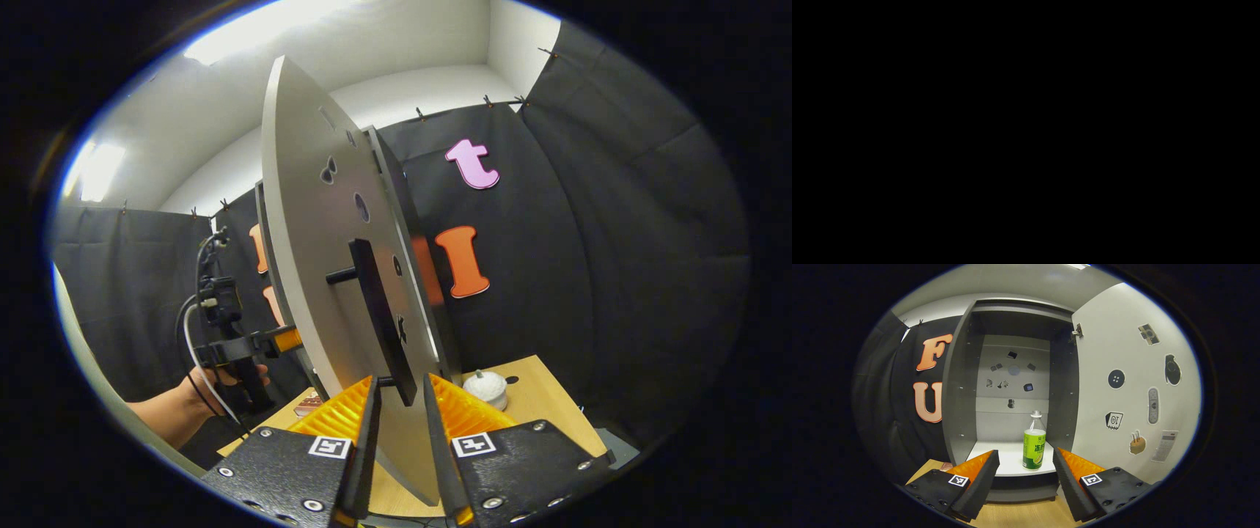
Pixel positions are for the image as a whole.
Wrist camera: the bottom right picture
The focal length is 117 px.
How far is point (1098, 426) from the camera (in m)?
0.230
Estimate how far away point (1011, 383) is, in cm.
54.2
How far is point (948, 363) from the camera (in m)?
0.218
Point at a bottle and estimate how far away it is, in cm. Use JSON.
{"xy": [1033, 445], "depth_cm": 27.9}
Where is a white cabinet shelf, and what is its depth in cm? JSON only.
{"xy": [1007, 458], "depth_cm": 35.8}
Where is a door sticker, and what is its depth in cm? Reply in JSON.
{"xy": [1113, 420], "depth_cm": 18.7}
